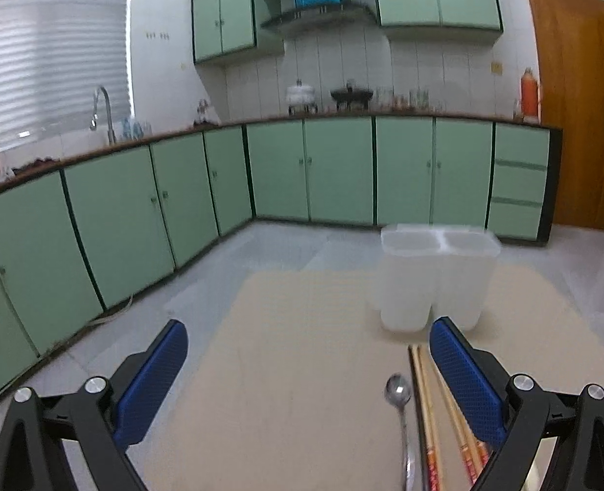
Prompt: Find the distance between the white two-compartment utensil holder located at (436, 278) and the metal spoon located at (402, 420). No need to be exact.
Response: around 17 centimetres

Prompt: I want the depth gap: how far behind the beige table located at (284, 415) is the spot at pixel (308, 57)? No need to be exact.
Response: around 182 centimetres

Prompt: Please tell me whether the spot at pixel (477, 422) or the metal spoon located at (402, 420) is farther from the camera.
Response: the metal spoon located at (402, 420)

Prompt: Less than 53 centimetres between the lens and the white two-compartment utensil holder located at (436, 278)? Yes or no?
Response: yes

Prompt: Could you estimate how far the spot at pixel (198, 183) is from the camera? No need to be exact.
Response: around 169 centimetres

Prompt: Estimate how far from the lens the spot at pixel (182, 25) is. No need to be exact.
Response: around 184 centimetres

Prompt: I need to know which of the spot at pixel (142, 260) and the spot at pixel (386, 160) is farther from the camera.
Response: the spot at pixel (386, 160)

